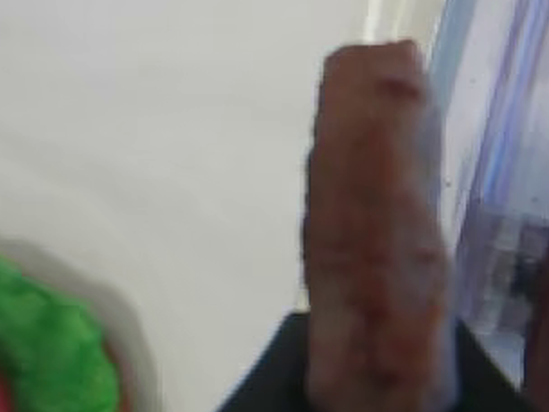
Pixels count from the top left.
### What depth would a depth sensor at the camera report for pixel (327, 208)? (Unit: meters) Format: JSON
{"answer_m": 0.091}

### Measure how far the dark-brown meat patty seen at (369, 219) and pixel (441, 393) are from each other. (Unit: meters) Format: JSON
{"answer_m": 0.020}

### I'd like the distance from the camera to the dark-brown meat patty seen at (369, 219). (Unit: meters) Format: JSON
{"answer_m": 0.089}

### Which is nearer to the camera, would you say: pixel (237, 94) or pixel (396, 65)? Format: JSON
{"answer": "pixel (396, 65)"}

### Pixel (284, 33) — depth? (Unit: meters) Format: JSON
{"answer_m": 0.268}

